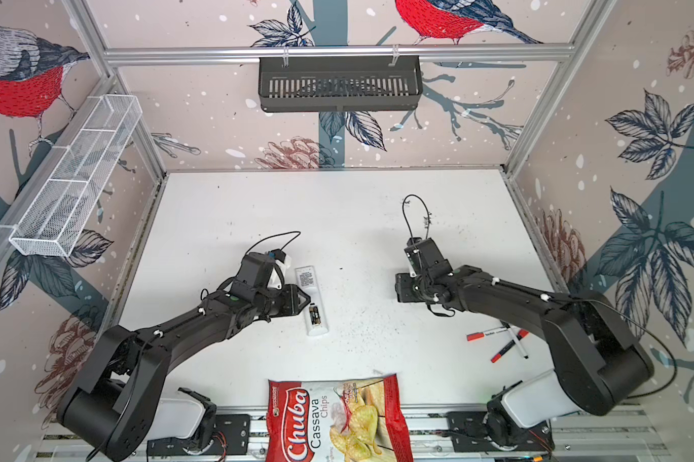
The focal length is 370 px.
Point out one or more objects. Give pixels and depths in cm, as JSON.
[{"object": "white mesh wire basket", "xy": [48, 226], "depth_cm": 71.9}, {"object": "black hanging wire basket", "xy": [345, 83], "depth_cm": 109.3}, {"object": "red Chuba cassava chips bag", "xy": [317, 429], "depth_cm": 71.1}]
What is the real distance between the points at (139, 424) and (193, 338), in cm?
12.2
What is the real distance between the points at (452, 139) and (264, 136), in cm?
61.8
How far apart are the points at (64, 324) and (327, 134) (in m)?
0.868
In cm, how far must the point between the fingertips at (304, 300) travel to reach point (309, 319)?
4.9
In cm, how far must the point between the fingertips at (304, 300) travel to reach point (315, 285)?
8.0
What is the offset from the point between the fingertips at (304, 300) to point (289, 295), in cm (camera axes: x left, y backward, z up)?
3.1, 9.8, 3.6
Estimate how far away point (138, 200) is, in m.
1.202
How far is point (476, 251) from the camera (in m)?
1.040
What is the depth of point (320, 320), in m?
0.890
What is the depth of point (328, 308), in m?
0.929
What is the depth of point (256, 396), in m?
0.798
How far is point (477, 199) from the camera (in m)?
1.165
